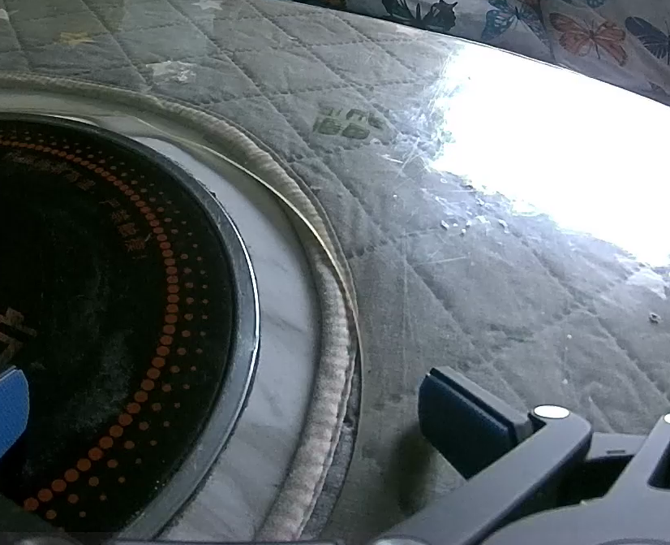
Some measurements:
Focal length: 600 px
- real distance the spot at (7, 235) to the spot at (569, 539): 19.9 centimetres
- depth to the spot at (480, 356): 18.6 centimetres
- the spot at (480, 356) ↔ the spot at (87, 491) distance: 12.1 centimetres
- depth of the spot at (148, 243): 20.4 centimetres
